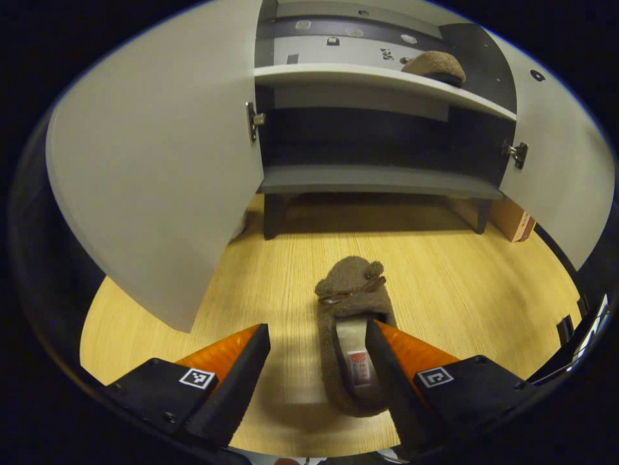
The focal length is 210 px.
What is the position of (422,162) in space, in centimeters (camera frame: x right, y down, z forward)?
(23.7, -17.0, 36.6)

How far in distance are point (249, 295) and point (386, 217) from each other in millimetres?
333

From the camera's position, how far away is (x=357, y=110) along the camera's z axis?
1.389 feet

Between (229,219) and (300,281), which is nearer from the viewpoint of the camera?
(229,219)

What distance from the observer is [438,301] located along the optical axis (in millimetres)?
264

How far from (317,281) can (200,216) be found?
0.216 meters

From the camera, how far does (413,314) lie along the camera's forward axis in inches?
9.99

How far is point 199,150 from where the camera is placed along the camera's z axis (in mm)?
140

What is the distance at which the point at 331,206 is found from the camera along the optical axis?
474 mm

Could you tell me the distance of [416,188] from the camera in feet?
0.942

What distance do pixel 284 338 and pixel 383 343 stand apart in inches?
7.12

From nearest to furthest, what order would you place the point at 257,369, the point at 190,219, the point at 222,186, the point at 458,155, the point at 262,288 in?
the point at 257,369, the point at 190,219, the point at 222,186, the point at 262,288, the point at 458,155

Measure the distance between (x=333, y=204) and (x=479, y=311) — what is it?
0.405 meters

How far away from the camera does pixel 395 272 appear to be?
0.319 m

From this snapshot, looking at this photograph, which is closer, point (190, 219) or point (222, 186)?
point (190, 219)

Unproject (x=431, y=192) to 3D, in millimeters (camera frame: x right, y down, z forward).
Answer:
(199, -75, 290)

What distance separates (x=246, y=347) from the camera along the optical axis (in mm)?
109

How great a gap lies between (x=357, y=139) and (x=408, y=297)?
43.3 centimetres

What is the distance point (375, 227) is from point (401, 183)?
0.143 metres

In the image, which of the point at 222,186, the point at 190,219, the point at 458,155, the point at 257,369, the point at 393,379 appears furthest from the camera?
the point at 458,155

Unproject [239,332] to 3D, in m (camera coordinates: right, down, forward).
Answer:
(-0.052, 0.082, 0.128)

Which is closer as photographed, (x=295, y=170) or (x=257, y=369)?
(x=257, y=369)

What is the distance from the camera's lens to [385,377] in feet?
0.259
